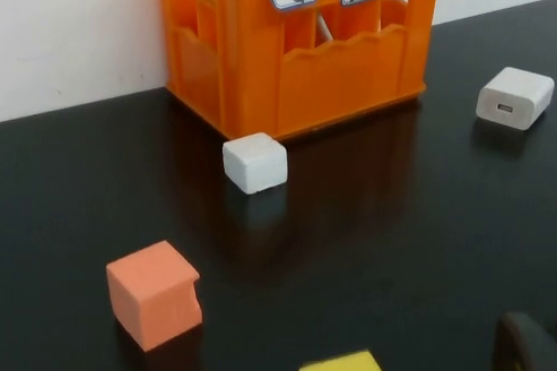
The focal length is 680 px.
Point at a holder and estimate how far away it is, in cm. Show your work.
Pixel: (330, 78)
Opposite edges: (164, 45), (433, 10)
Apparent span = √((433 - 164)² + (45 - 10)²) = 271 px
Actual span ≈ 23.4 cm
Depth = focal length · actual span / apparent span = 680 · 23.4 / 271 = 58.7 cm
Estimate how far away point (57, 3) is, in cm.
56.7
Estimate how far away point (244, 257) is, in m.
0.434
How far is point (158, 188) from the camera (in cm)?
50.2
